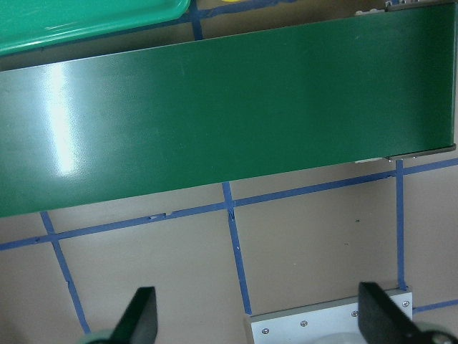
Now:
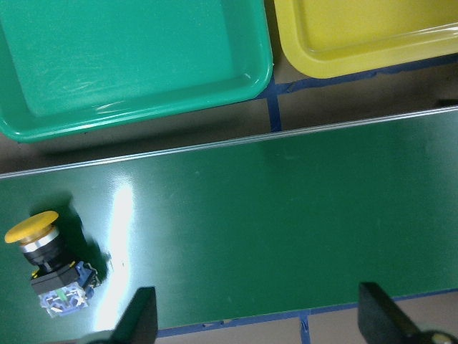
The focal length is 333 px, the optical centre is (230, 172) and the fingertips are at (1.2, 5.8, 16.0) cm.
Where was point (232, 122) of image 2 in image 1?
[163, 41]
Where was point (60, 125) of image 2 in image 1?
[20, 41]
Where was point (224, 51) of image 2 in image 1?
out of view
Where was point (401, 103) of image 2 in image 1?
[300, 22]
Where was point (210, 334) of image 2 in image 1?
[155, 225]
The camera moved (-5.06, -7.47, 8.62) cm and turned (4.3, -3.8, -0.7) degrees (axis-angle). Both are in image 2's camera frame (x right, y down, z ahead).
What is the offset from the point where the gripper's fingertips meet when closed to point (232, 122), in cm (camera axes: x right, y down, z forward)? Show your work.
In image 1: (163, 41)
Lens distortion: small
With the camera's turn undone = (163, 41) rotated by (-4.3, 3.8, 0.7) degrees = (189, 70)
Shift in y = 70 - 122 = -52 px
Pixels from centre = 70 - 172 = -102 px
Depth = (focal length * move down - pixels from centre * move ahead) / shift = (333 * (-7.47) - (-102) * 8.62) / (-52) = (-2487.51 - (-879.24)) / (-52) = -1608.27 / (-52) = 30.9 cm
Right of the camera = (x - centre x) * depth / focal length = (232 - 230) * 30.9 / 333 = 0.2 cm
Down from the camera = (y - centre y) * depth / focal length = (122 - 172) * 30.9 / 333 = -4.6 cm
Offset = (right, down, depth) - fingertips = (0.2, -4.6, 30.9) - (1.2, 5.8, 16.0) = (-1.0, -10.4, 14.9) cm
Between the fingers? no
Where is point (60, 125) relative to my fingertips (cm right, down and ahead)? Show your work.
In image 1: (20, 41)
Lens distortion: small
With the camera's turn undone = (20, 41) rotated by (-4.3, 3.8, 0.7) degrees = (56, 71)
Shift in y = 71 - 125 = -54 px
Pixels from centre = 71 - 172 = -101 px
Depth = (focal length * move down - pixels from centre * move ahead) / shift = (333 * (-7.47) - (-101) * 8.62) / (-54) = (-2487.51 - (-870.62)) / (-54) = -1616.89 / (-54) = 29.9 cm
Right of the camera = (x - centre x) * depth / focal length = (60 - 230) * 29.9 / 333 = -15.3 cm
Down from the camera = (y - centre y) * depth / focal length = (125 - 172) * 29.9 / 333 = -4.2 cm
Offset = (right, down, depth) - fingertips = (-15.3, -4.2, 29.9) - (1.2, 5.8, 16.0) = (-16.5, -10.0, 13.9) cm
Between the fingers? no
